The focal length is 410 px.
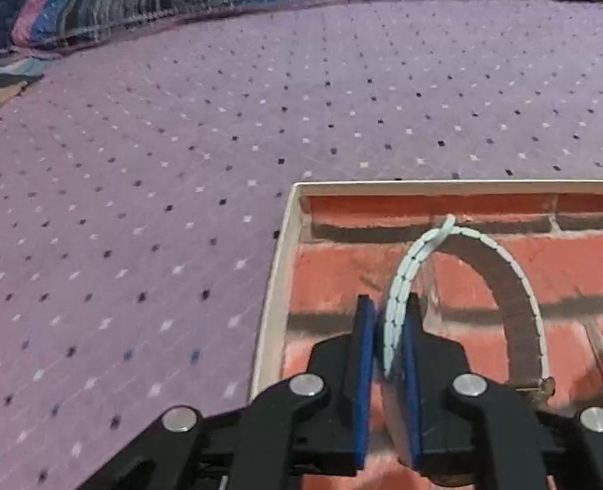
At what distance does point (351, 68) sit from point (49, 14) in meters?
0.92

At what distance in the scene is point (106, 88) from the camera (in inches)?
24.61

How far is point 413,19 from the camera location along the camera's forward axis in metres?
0.68

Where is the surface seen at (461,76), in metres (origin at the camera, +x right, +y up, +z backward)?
(0.205, 0.221, -0.481)

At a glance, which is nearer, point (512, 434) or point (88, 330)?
point (512, 434)

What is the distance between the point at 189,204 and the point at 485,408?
0.34 metres

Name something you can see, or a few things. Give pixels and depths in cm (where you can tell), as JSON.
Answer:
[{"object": "brick-patterned tray", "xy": [276, 294], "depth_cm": 25.7}, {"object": "watch", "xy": [467, 257]}, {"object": "purple dotted bedspread", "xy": [114, 173], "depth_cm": 43.6}]

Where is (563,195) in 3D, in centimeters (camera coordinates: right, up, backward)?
(21.3, 3.7, -28.8)

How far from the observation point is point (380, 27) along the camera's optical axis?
25.88 inches

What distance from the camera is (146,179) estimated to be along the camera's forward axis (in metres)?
0.42

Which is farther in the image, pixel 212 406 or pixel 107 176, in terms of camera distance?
pixel 107 176

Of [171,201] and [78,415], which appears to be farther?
[171,201]

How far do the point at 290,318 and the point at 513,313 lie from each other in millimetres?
165

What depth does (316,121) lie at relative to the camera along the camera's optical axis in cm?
44.0

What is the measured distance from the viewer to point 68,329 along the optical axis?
29.1cm

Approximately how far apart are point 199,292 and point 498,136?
12.72 inches

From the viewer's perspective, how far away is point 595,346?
21.4 cm

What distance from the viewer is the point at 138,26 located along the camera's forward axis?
82.9 centimetres
